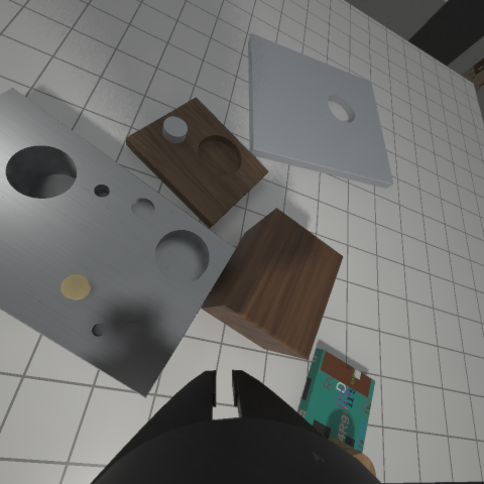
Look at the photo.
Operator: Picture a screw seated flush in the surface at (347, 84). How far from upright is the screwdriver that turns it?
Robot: 0°
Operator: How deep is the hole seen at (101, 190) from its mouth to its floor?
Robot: 0.011 m
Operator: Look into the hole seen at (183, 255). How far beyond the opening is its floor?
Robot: 0.014 m
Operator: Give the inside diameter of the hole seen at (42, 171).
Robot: 0.034 m
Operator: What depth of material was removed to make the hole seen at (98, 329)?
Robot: 0.009 m
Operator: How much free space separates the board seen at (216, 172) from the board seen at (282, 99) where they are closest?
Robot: 0.006 m
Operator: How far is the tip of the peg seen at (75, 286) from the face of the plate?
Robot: 0.006 m
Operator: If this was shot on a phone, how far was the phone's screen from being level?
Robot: 29°
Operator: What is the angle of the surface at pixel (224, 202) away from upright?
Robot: 90°
